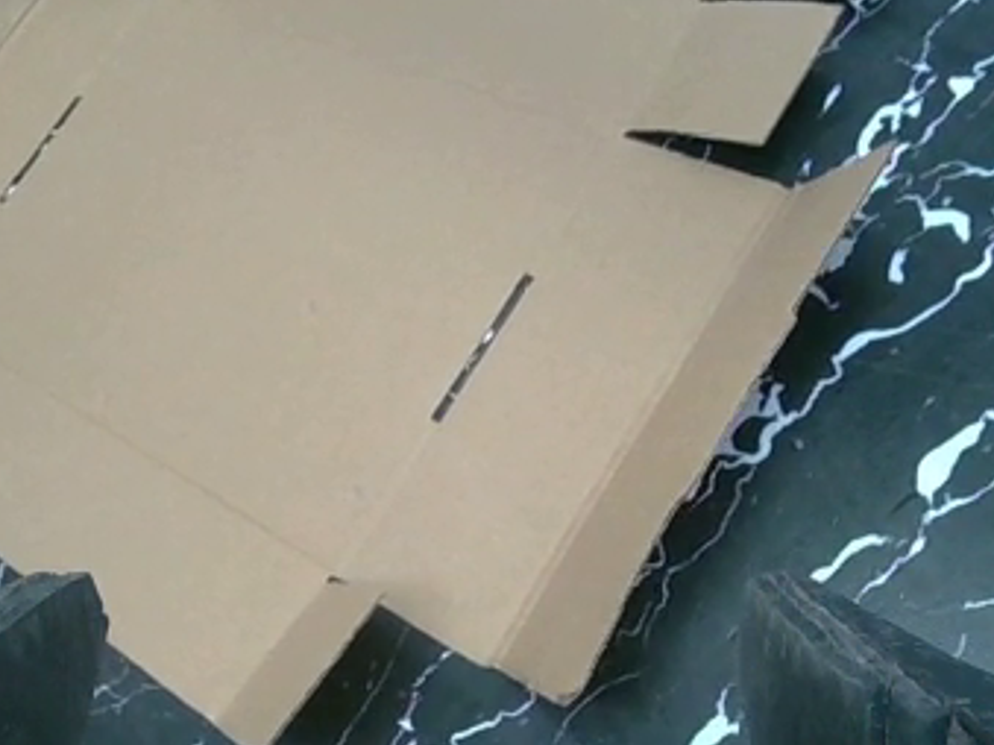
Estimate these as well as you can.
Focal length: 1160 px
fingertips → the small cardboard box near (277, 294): 11.7 in
